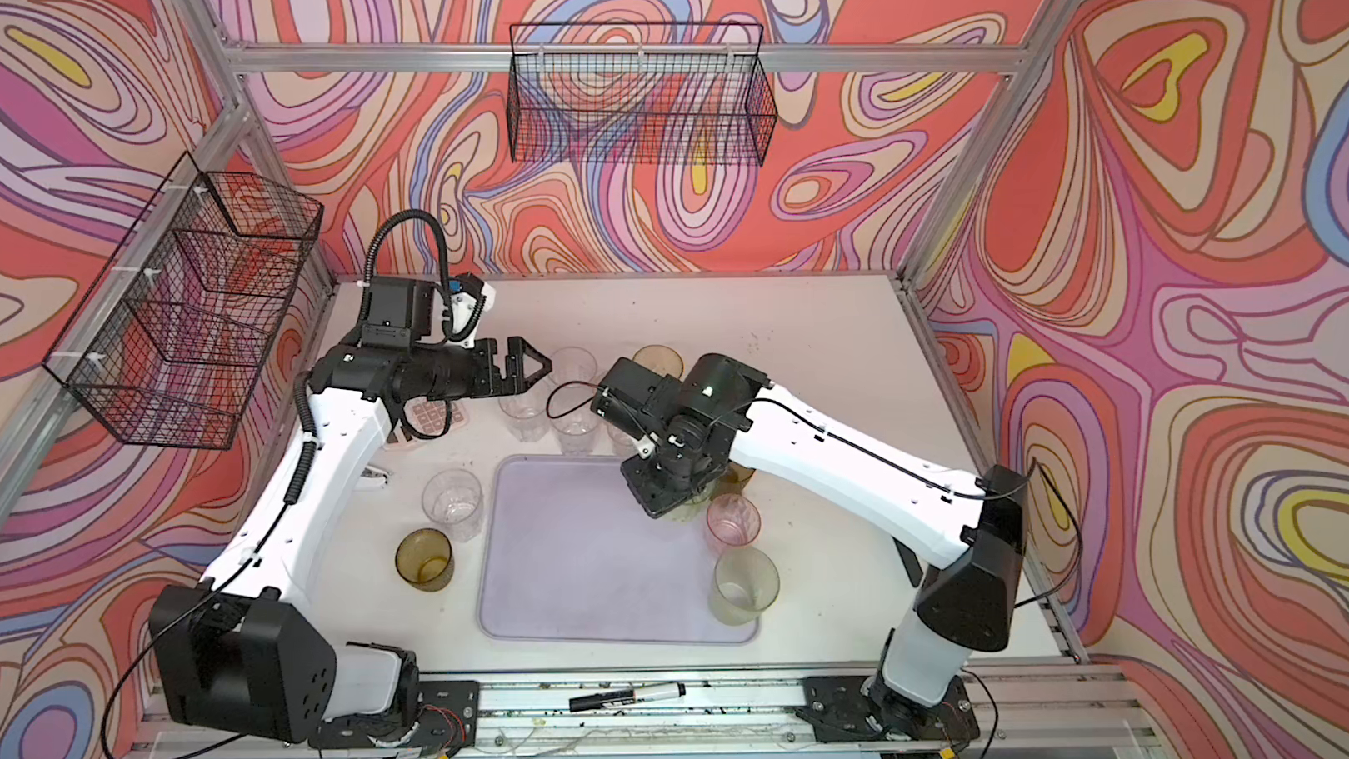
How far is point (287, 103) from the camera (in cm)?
97.7
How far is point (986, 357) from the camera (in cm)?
103.7
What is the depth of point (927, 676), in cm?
59.8
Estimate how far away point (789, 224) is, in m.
1.186
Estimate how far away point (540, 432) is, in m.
0.986
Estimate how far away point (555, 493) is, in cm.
94.1
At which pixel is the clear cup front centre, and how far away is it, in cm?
(603, 594), 84.1 cm
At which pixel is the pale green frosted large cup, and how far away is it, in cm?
(745, 581), 83.7 cm
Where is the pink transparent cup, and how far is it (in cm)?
(734, 519), 89.1 cm
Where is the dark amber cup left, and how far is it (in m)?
(425, 559), 0.857 m
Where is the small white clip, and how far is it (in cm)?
(375, 479), 93.5 cm
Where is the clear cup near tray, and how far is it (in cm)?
(453, 498), 91.6 cm
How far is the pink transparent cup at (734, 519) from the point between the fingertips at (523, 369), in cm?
38.6
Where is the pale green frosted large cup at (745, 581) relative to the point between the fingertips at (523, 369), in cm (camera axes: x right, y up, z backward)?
29.8, -29.4, -5.2
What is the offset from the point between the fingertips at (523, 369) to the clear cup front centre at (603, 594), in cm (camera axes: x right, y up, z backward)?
10.4, -31.3, -5.6
